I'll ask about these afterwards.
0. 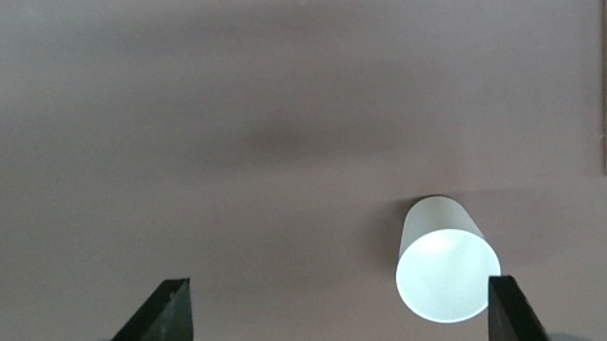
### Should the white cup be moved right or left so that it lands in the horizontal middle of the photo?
Left

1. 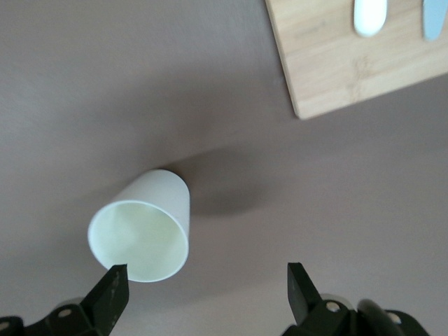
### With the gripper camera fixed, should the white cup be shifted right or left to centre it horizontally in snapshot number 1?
Right

